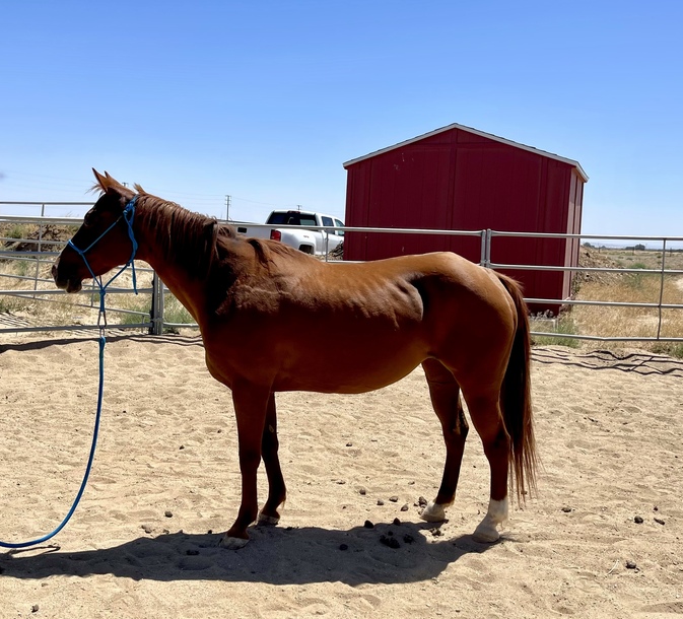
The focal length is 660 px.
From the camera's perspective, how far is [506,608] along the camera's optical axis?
9.66ft

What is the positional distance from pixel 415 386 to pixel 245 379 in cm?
376

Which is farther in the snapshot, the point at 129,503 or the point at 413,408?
the point at 413,408

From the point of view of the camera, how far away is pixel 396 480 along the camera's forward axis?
4.55m

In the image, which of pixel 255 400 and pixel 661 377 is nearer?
pixel 255 400

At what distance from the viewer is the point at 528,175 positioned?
13296mm

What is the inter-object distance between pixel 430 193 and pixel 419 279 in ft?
34.8

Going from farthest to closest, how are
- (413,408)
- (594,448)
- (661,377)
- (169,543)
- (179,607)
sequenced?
(661,377) → (413,408) → (594,448) → (169,543) → (179,607)

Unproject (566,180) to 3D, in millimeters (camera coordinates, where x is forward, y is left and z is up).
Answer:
(13118, -4506, 2590)

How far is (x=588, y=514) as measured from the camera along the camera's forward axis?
400 centimetres

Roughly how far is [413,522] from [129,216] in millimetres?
2394

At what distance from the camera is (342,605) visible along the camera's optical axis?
2.90 meters

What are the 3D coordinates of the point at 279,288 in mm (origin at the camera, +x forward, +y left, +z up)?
(3516, 332, 112)

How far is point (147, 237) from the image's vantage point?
3.54 m

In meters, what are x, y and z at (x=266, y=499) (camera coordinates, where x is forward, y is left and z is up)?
(4.14, 0.47, -1.19)

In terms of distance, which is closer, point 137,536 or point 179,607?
point 179,607

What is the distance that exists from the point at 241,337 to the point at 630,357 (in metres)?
6.29

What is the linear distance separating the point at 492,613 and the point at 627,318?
10.1 m

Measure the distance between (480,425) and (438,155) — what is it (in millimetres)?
10944

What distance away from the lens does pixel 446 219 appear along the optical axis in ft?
45.6

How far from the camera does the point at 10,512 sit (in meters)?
3.74

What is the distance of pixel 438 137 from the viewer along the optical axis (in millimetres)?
13918

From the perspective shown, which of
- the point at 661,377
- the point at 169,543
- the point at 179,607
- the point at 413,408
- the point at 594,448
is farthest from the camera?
the point at 661,377
